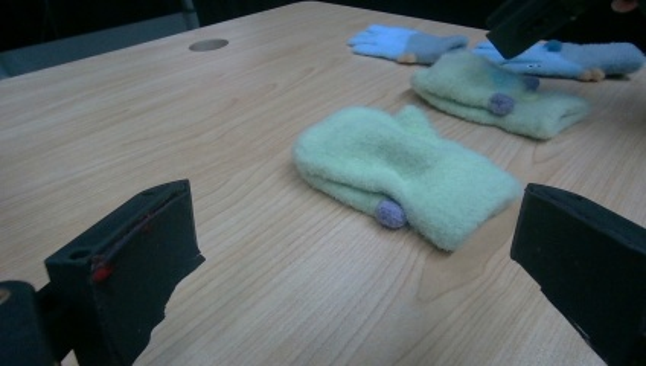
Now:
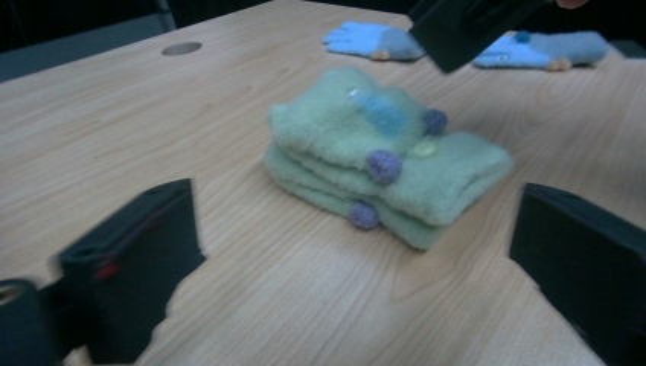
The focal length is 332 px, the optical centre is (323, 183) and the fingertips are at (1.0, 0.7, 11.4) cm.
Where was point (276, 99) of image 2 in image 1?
[301, 98]
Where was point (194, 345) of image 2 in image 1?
[207, 341]
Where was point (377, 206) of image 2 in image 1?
[403, 207]
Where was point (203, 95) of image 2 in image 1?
[229, 90]
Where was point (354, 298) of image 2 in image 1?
[379, 296]
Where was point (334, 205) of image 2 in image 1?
[360, 202]
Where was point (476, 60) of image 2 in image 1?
[505, 66]
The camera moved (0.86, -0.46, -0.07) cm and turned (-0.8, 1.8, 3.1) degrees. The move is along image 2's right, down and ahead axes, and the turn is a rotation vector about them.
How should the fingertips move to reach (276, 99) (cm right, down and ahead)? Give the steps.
Same point in image 1: (301, 98)
Lens distortion: small
Without the rotation = (301, 98) rotated by (0.8, -1.8, -3.1) degrees = (286, 94)
Disparity in x = 286 - 276 = 10 px
Pixels from centre = 286 - 323 = -37 px
Depth = (focal length · move right - pixels from centre · move ahead) / disparity = (332 · 0.86 - (-37) · (-0.07)) / 10 = (285.52 - 2.59) / 10 = 282.93 / 10 = 28.3 cm
Right of the camera = (x - centre x) · depth / focal length = (276 - 323) · 28.3 / 332 = -4.0 cm
Down from the camera = (y - centre y) · depth / focal length = (99 - 183) · 28.3 / 332 = -7.2 cm
Offset = (right, down, depth) - fingertips = (-4.0, -7.2, 28.3) - (1.0, 0.7, 11.4) = (-5.0, -7.9, 16.9) cm
Between the fingers? no
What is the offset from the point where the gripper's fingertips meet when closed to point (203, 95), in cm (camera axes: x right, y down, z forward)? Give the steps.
Same point in image 1: (229, 90)
Lens distortion: small
Without the rotation = (229, 90) rotated by (0.8, -1.8, -3.1) degrees = (212, 90)
Disparity in x = 212 - 203 = 9 px, too small to triangulate
Estimated depth ≈ 30.7 cm
Right of the camera = (x - centre x) · depth / focal length = (203 - 323) · 30.7 / 332 = -11.1 cm
Down from the camera = (y - centre y) · depth / focal length = (95 - 183) · 30.7 / 332 = -8.1 cm
Offset = (right, down, depth) - fingertips = (-11.1, -8.1, 30.7) - (1.0, 0.7, 11.4) = (-12.1, -8.8, 19.3) cm
Between the fingers? no
